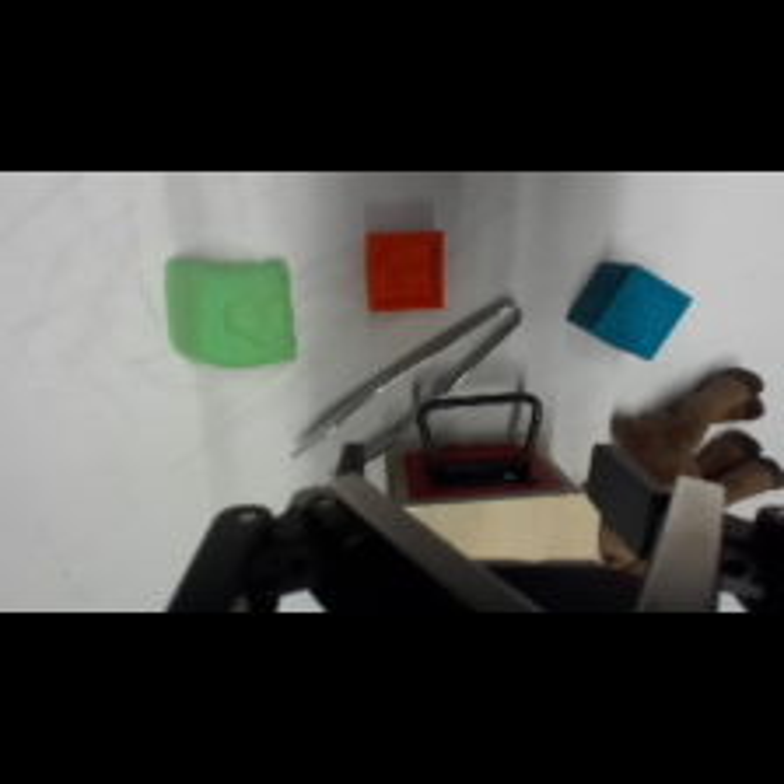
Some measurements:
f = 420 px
[request] If this photo were flipped left-to-right, would the blue cube at 628,309 be to the right or left of the triangle?
[reply] left
[request] If I want to set a napkin beside the triangle on the side facing the red block at 404,271, which side of the triangle is that in the image, right or left?
[reply] right
[request] Would the claim 'the blue cube at 628,309 sits to the left of the red block at 404,271 from the camera's view' be a mistake?
[reply] yes
